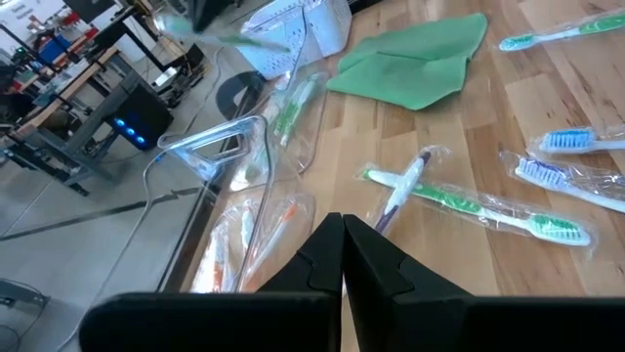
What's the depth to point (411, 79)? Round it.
37 cm or so.
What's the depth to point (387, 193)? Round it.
30 cm or so.
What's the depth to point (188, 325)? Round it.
3 cm or so.
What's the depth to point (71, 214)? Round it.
311 cm or so.
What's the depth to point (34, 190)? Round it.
383 cm or so.
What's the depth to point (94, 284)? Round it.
211 cm or so.
